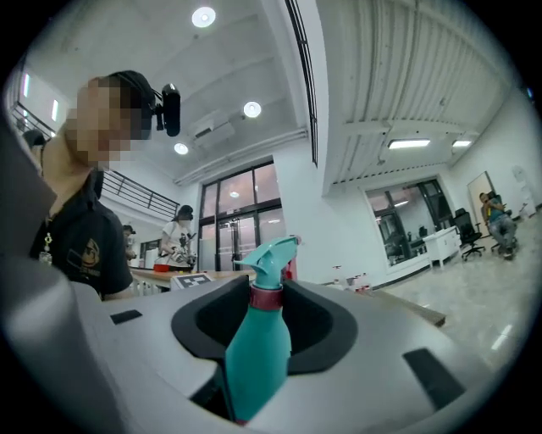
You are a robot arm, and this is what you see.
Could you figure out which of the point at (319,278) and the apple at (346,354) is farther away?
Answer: no apple visible
